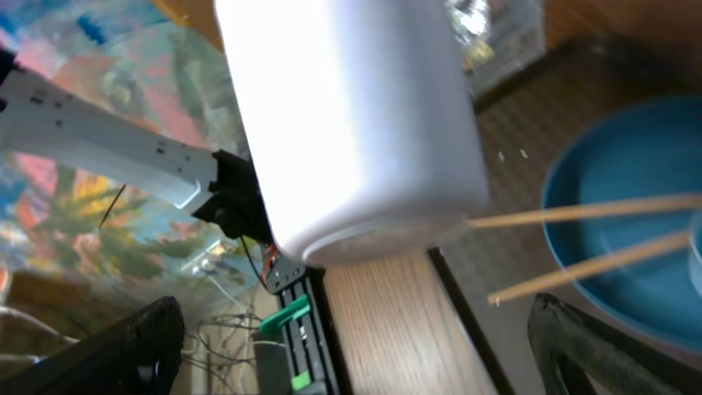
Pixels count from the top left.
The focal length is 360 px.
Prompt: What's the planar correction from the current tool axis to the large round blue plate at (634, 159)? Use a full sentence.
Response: The in-plane displacement from the gripper axis to the large round blue plate at (634, 159) amounts to 263 millimeters to the right and 33 millimeters down.

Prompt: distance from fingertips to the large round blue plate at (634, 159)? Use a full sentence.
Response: The distance separating the large round blue plate at (634, 159) from the fingertips is 358 millimeters.

